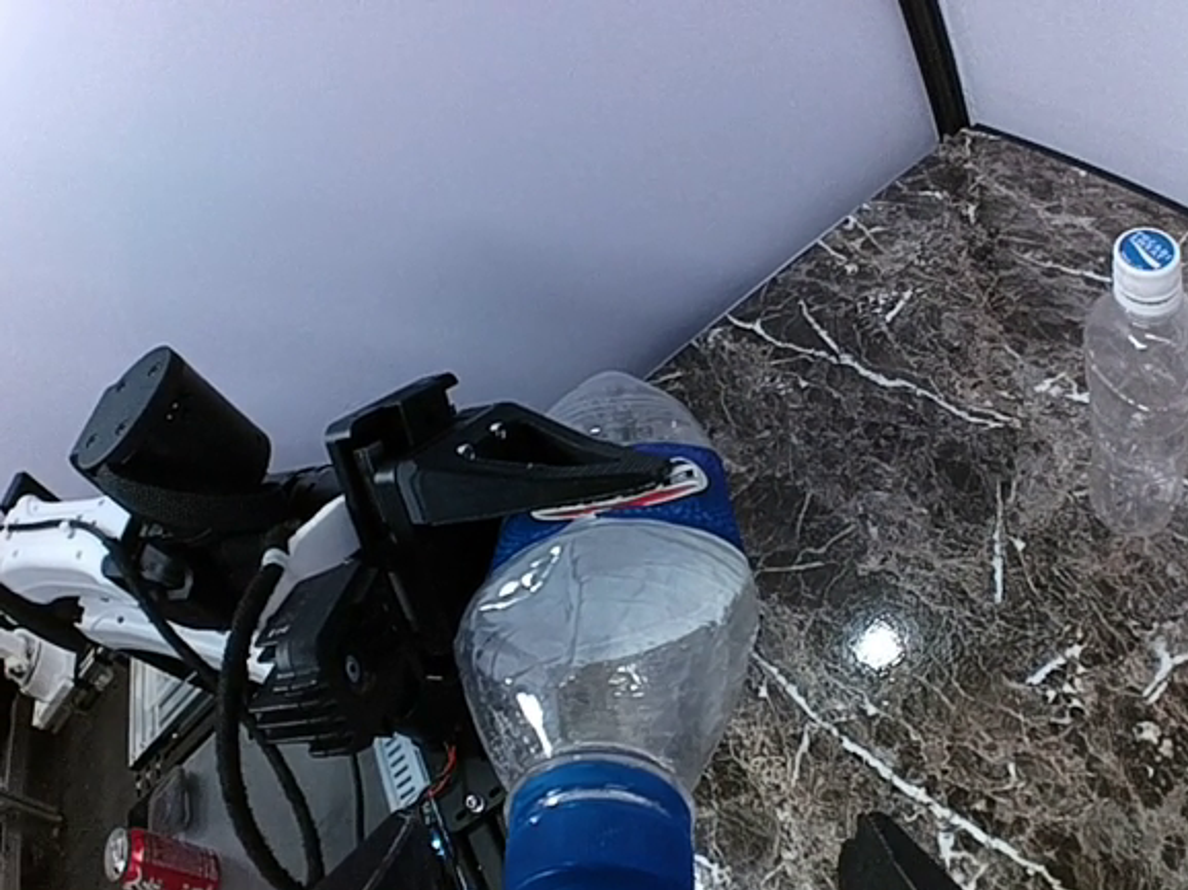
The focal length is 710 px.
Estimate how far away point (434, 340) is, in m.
0.572
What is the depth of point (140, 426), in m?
0.203
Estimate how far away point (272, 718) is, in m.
0.151
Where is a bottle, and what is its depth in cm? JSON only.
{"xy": [605, 638], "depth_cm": 13.8}
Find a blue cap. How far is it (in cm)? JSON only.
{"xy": [601, 831], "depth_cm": 9.2}
